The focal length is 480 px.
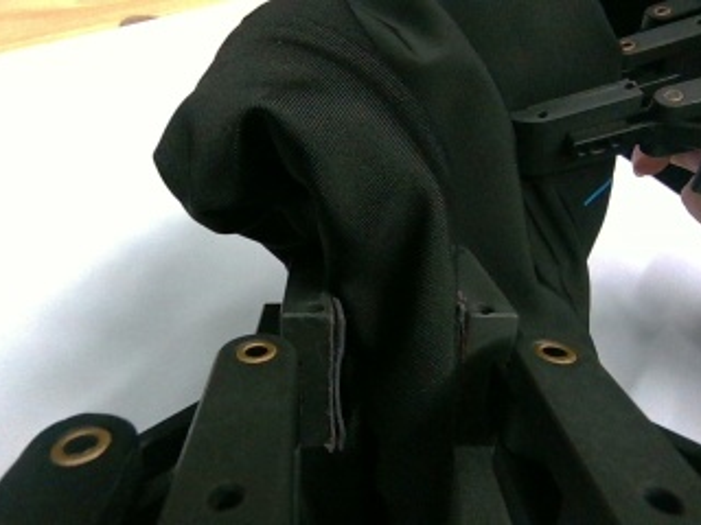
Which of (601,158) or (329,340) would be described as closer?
(329,340)

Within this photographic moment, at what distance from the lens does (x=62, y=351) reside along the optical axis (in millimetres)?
205

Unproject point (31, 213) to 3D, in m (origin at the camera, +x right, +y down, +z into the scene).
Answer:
(-0.166, -0.026, 0.240)

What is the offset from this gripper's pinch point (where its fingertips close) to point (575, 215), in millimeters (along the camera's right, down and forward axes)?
(79, -25, 67)

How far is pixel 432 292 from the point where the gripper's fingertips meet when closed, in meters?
0.04

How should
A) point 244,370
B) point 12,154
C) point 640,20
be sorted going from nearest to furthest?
1. point 244,370
2. point 640,20
3. point 12,154

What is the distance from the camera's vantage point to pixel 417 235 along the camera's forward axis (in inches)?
3.05

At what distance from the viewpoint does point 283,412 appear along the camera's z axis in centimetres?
6.0

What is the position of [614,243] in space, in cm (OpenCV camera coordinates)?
(20.5, -1.4, 37.5)

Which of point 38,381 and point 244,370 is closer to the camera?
point 244,370

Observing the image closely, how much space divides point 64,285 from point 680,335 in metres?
0.39

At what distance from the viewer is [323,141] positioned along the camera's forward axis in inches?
3.00

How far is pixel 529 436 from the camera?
0.07 meters

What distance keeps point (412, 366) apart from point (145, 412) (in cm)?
16.1

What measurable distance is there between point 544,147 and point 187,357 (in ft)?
0.57

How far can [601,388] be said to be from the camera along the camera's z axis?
6.6 cm

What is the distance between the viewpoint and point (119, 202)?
25.9 cm

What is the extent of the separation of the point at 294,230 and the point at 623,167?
1.475 feet

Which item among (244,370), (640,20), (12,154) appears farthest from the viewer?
(12,154)

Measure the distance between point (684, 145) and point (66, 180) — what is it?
0.927 ft

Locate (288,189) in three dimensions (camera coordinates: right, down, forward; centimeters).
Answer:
(-1.2, -1.4, 9.0)

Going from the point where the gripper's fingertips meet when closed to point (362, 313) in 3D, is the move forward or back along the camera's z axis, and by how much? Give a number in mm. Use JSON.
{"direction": "back", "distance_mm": 31}

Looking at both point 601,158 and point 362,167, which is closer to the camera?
point 362,167

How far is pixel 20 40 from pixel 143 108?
5.14 inches

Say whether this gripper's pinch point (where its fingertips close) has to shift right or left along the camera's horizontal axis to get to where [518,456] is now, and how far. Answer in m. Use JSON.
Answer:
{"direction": "right", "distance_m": 0.020}

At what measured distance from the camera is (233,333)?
9.16 inches

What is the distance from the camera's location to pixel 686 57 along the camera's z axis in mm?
167
